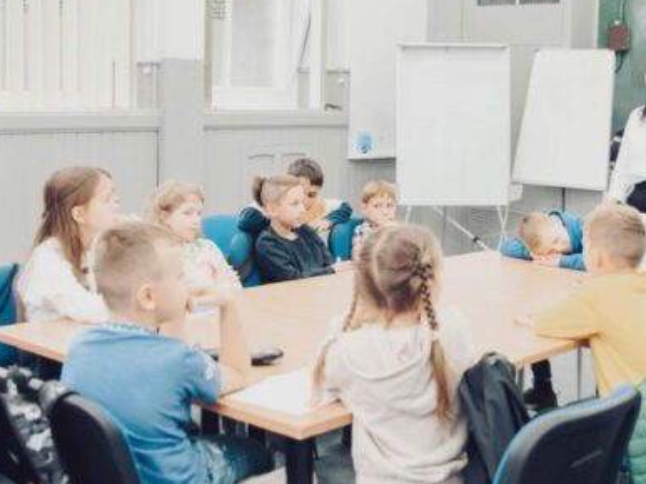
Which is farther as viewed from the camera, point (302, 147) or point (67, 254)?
point (302, 147)

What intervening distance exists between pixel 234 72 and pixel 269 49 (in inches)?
13.5

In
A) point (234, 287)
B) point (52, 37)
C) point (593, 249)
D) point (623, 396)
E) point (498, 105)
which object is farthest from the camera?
point (498, 105)

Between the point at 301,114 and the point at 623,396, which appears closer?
the point at 623,396

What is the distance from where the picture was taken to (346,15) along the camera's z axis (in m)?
6.71

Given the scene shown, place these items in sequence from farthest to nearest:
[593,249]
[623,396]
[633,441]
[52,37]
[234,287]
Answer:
1. [52,37]
2. [234,287]
3. [593,249]
4. [633,441]
5. [623,396]

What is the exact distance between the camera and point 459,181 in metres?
6.50

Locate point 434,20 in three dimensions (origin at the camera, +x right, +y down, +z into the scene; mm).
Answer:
(765, -1510, 7168)

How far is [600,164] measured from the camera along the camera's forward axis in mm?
6255

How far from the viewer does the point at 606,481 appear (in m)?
2.11

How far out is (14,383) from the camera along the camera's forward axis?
2.07 meters

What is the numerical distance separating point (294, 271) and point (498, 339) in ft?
3.79

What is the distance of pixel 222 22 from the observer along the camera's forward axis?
250 inches

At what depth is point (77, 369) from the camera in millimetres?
2185

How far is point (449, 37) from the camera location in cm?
709

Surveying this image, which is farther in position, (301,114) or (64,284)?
(301,114)

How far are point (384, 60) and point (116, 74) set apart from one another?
1990 mm

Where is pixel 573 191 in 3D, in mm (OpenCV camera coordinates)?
(1570, -319, 6555)

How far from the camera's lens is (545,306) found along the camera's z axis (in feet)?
10.6

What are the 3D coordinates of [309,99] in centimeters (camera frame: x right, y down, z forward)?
(-8, -92, 685)

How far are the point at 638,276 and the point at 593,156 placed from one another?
365 cm

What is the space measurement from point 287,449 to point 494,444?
45 cm

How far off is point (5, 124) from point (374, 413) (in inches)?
138
